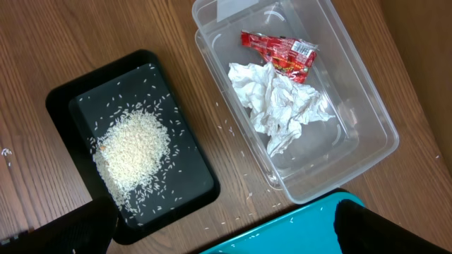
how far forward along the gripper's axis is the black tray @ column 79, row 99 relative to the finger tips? 0.30 meters.
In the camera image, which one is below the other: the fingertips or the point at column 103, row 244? The point at column 103, row 244.
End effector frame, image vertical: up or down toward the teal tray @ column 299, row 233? Down.
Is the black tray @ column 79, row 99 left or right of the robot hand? Left.
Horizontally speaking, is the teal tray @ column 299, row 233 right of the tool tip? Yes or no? Yes.
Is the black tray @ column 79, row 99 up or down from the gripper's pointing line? Down.
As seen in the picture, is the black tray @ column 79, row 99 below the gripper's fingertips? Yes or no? No.
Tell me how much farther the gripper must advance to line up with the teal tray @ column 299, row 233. 0.22 meters.
